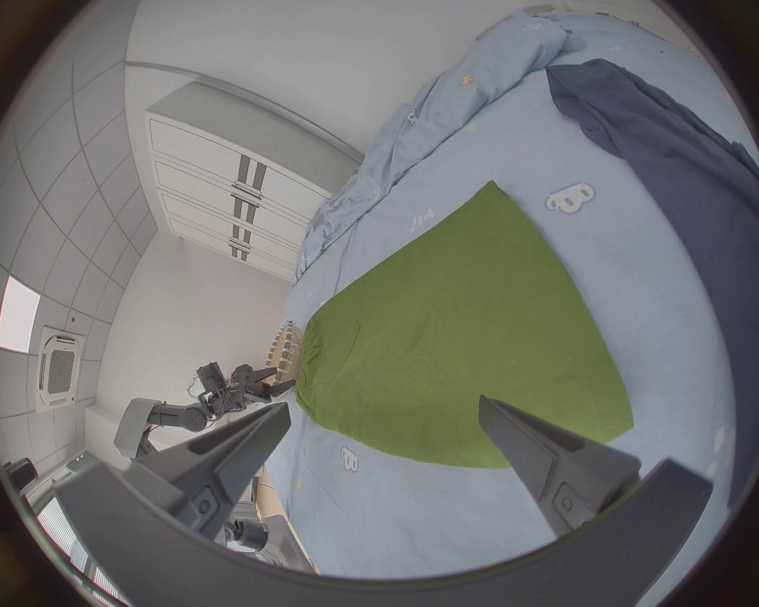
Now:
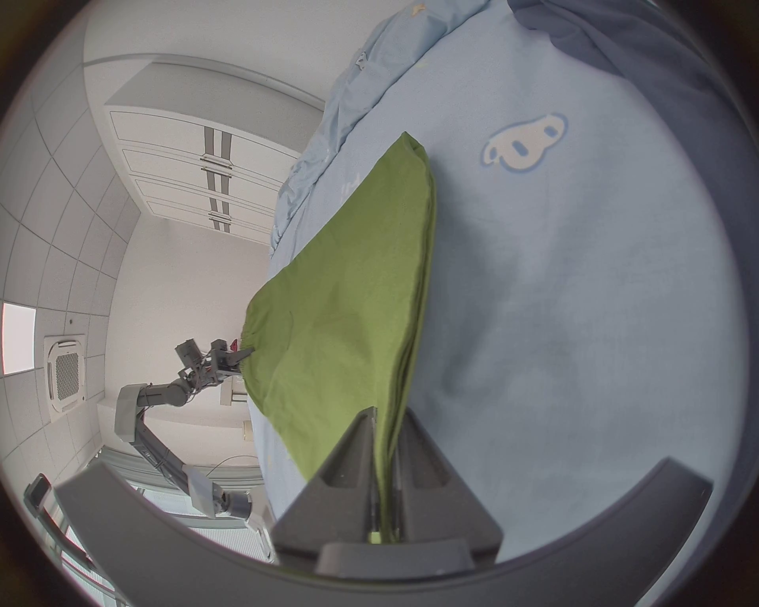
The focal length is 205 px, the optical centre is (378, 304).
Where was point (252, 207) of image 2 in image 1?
[274, 239]
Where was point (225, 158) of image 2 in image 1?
[256, 188]
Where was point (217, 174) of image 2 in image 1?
[245, 203]
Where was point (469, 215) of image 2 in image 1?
[544, 238]
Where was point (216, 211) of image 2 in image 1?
[236, 238]
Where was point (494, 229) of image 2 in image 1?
[561, 245]
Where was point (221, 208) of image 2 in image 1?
[243, 236]
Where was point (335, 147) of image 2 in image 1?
[385, 189]
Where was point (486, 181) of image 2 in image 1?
[551, 219]
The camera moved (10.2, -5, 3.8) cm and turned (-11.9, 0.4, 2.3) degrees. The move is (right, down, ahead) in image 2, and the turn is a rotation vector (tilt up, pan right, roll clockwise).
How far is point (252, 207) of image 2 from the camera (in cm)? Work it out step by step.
In image 1: (274, 239)
Lens distortion: too large to triangulate
Depth ≈ 152.1 cm
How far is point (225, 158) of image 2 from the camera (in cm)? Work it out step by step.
In image 1: (256, 188)
Lens distortion: too large to triangulate
Depth ≈ 95.3 cm
